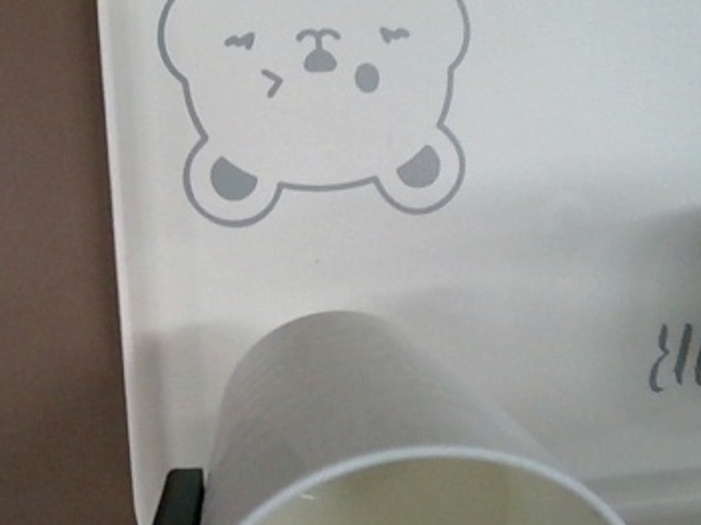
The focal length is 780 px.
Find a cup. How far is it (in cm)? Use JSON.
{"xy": [358, 460], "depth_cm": 12.2}
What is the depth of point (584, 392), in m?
0.265
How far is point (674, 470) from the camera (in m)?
0.270
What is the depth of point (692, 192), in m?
0.268
